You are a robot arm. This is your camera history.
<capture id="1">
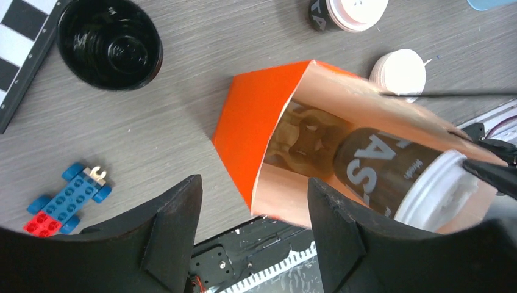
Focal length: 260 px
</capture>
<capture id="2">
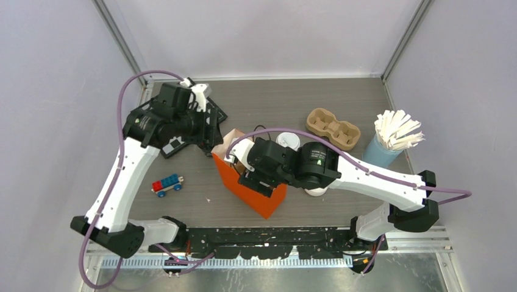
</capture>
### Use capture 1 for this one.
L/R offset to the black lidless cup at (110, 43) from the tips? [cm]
left 17.7 centimetres

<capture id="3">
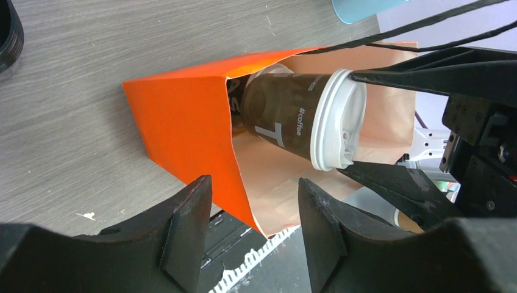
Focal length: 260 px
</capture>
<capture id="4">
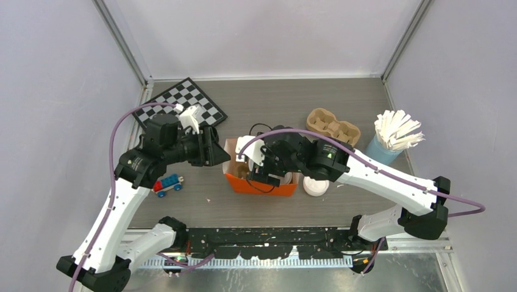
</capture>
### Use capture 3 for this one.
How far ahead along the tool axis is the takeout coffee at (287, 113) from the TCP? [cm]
8.0 centimetres

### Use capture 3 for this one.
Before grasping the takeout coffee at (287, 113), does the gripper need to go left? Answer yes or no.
no

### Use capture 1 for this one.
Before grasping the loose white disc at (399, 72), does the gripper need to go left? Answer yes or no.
no

